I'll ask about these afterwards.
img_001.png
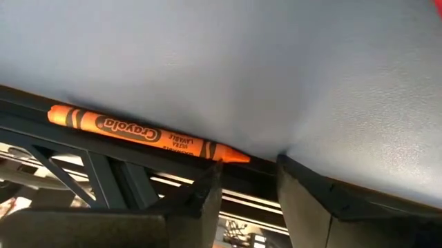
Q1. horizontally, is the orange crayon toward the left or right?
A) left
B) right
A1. A) left

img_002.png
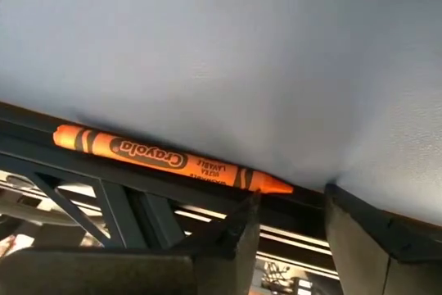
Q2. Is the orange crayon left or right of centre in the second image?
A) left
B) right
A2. A) left

